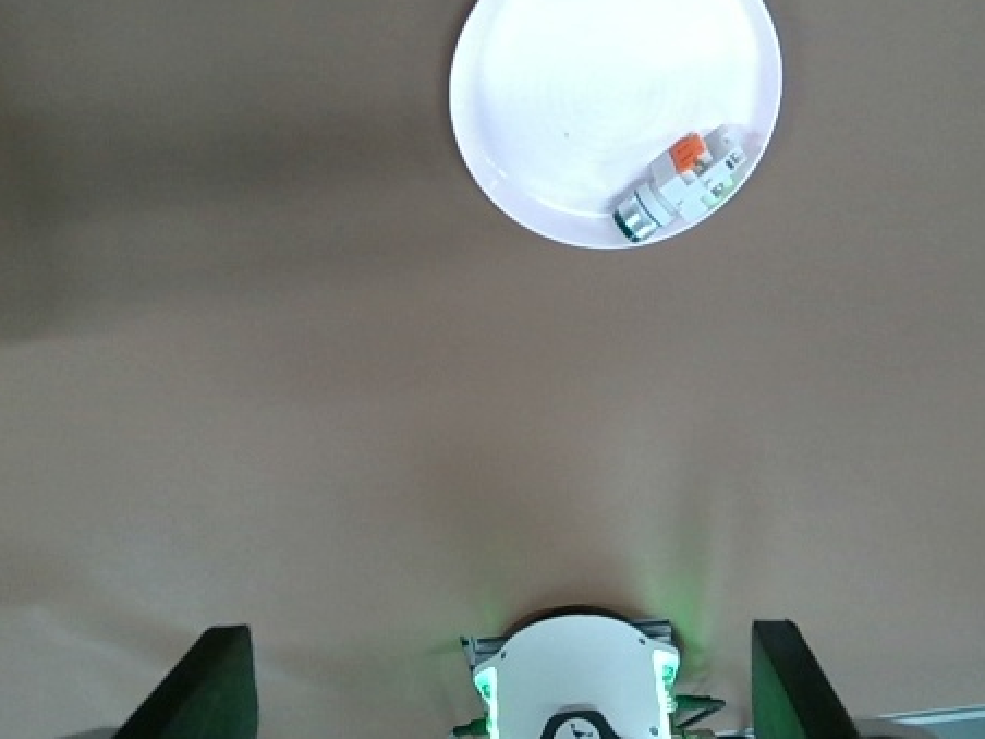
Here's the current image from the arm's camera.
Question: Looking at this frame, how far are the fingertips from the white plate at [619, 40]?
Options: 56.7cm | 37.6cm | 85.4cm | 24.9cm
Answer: 37.6cm

